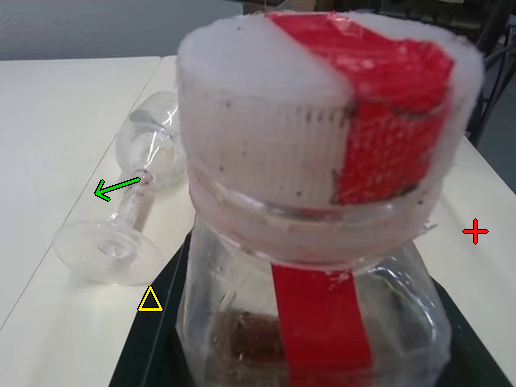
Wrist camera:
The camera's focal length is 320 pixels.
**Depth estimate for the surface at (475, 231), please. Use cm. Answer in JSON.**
{"estimate_cm": 26.8}

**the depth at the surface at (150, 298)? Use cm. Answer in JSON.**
{"estimate_cm": 6.8}

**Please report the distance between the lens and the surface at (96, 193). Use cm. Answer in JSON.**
{"estimate_cm": 30.3}

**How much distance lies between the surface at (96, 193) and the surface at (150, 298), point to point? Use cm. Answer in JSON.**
{"estimate_cm": 27.0}

